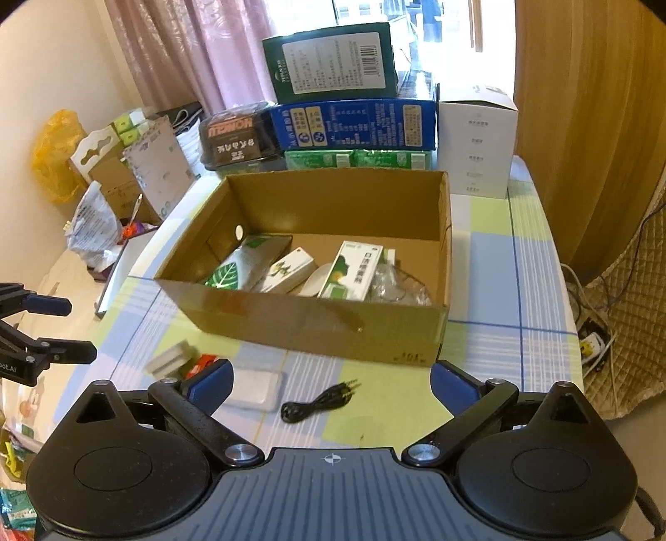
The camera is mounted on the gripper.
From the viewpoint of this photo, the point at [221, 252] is 18.1 in away.
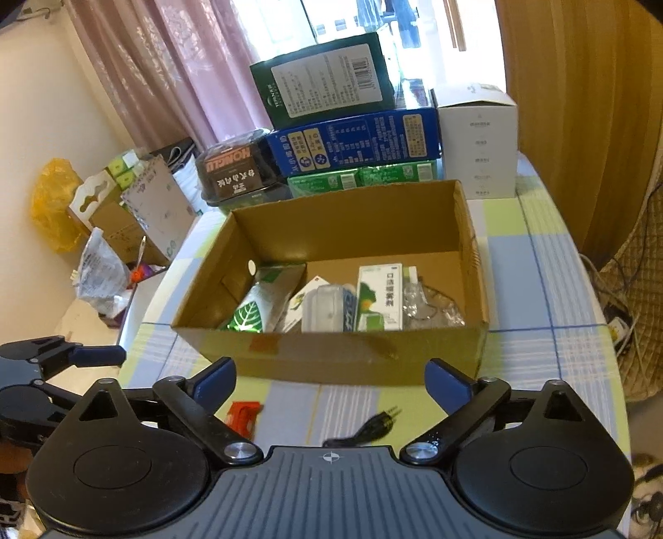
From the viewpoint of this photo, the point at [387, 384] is 13.3 in away.
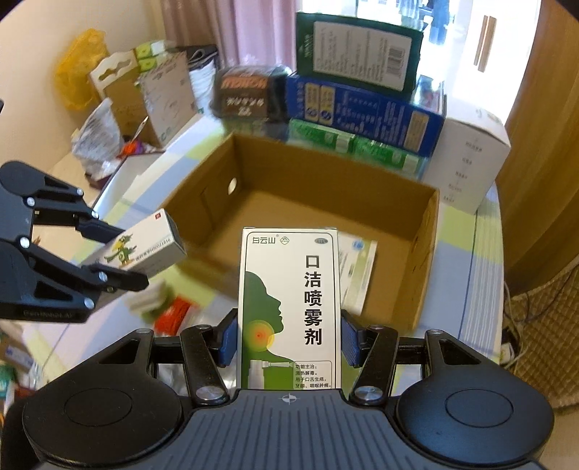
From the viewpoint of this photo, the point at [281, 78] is 18.2 in away.
